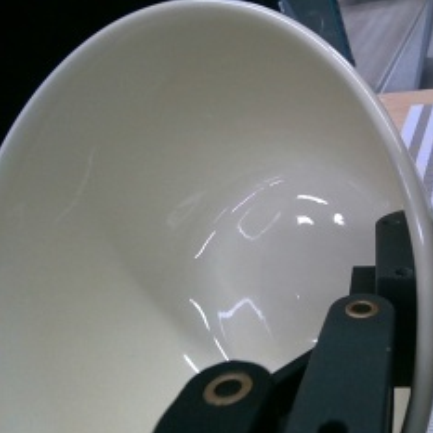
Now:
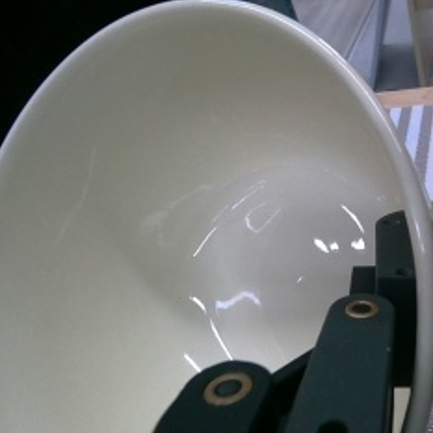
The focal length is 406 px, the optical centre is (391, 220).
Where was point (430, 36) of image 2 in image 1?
out of view
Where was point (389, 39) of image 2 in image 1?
out of view
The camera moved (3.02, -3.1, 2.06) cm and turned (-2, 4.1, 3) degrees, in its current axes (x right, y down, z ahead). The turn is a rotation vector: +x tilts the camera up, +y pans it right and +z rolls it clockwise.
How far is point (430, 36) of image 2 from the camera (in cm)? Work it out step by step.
In image 1: out of view, so can't triangulate
Depth by eye ≈ 162.7 cm
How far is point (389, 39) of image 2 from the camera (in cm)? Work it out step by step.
In image 1: out of view, so can't triangulate
Depth by eye ≈ 194.5 cm
